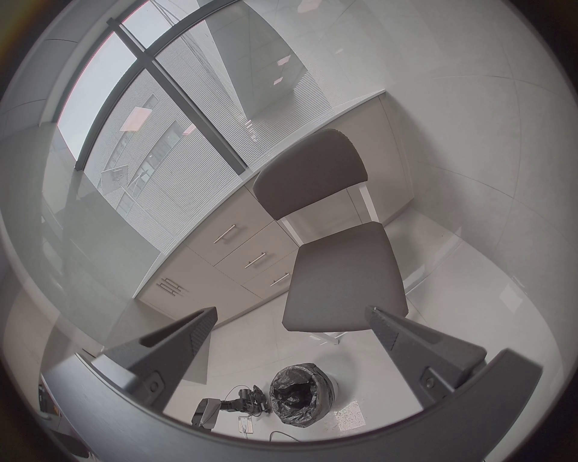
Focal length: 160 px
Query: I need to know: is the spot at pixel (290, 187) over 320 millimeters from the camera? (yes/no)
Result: yes
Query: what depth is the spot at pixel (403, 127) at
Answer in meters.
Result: Depth: 0.567 meters.
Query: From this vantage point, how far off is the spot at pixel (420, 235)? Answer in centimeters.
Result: 77.7 centimeters from the camera.
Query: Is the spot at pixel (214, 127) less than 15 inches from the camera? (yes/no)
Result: no
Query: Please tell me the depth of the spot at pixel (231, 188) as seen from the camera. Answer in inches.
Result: Its depth is about 27.9 inches.
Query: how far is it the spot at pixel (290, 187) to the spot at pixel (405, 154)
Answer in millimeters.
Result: My estimate is 705 millimeters.
